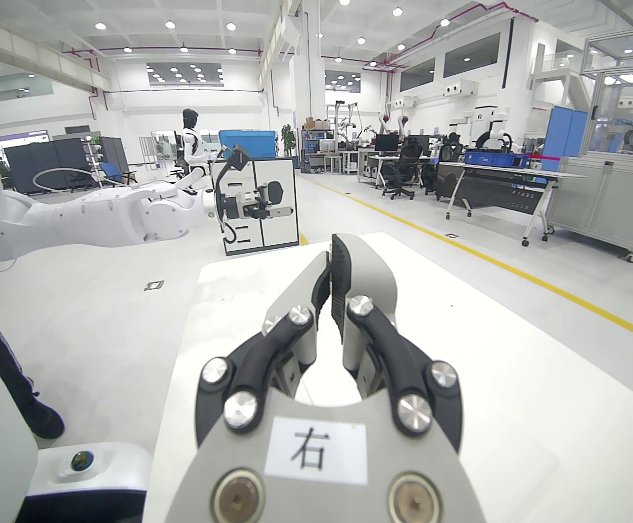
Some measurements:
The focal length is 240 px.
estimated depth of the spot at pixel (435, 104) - 6.46 m
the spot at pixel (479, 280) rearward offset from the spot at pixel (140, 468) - 1.41 m
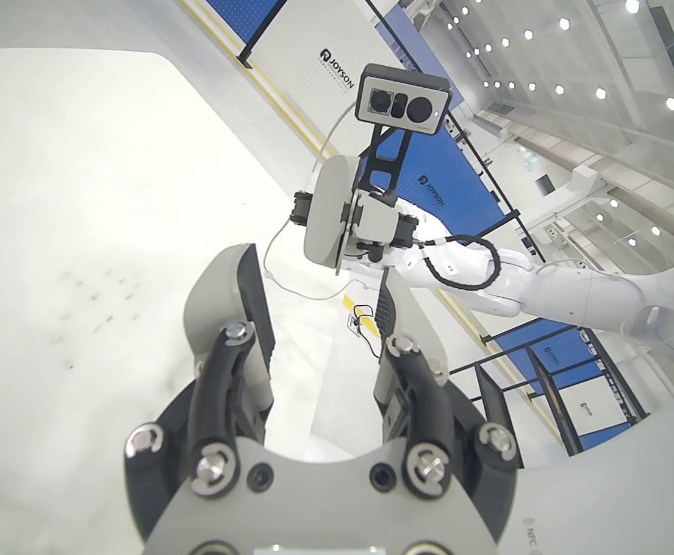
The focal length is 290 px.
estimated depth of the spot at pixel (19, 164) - 0.25 m
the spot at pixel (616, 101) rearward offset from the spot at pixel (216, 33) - 2.55 m
